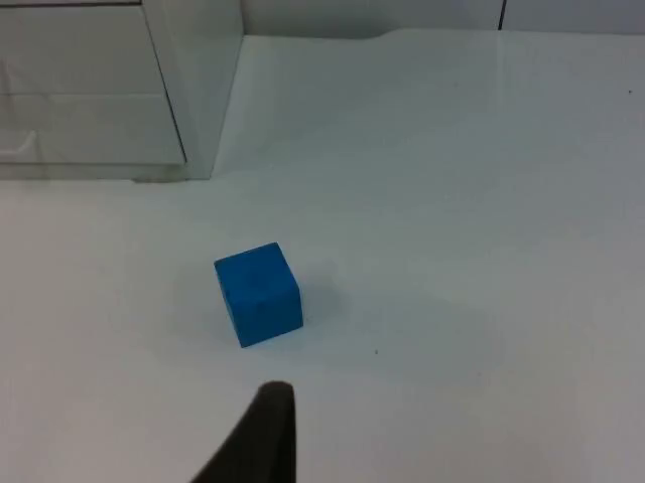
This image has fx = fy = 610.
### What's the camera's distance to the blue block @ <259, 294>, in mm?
422 mm

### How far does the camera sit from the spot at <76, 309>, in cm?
48.5 cm

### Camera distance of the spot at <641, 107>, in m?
0.621 m

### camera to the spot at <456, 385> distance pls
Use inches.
16.9 in

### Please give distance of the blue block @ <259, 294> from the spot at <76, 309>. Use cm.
16.3 cm

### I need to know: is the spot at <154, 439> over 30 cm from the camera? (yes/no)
yes

